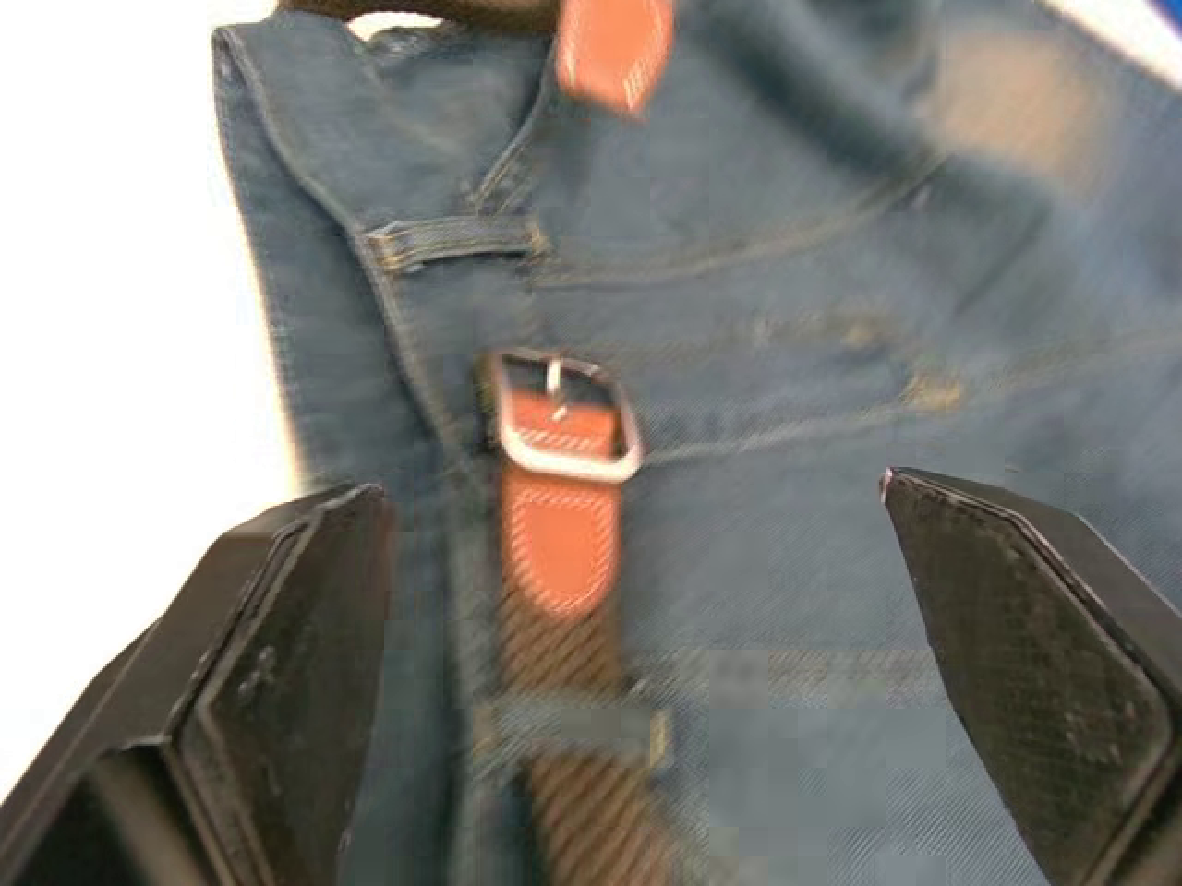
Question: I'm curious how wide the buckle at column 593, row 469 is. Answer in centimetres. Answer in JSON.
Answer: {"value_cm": 4.1}

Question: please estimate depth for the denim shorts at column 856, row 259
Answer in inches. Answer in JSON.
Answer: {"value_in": 10.6}

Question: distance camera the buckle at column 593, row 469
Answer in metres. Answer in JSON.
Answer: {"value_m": 0.182}

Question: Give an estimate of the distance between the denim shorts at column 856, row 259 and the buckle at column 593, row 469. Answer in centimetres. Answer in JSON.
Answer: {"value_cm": 15.1}

